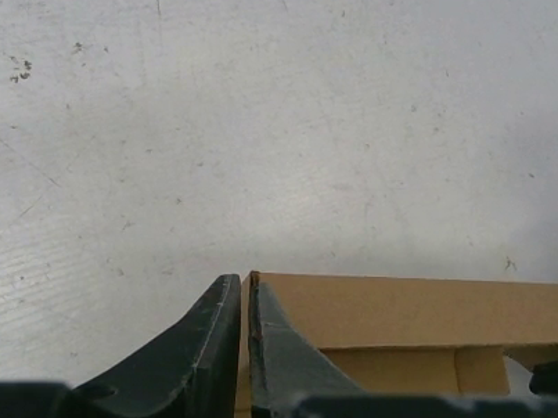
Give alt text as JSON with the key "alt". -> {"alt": "Black gripper fingers at the edge of a brown cardboard box on a worn whitish surface"}
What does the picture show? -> Dark gripper fingers reach in from the bottom edge at a brown cardboard box on a scuffed, pale surface.
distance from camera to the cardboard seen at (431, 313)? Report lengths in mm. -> Somewhere near 170 mm.
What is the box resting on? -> The box is on a pale, scuffed surface.
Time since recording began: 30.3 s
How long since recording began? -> 30.3 s
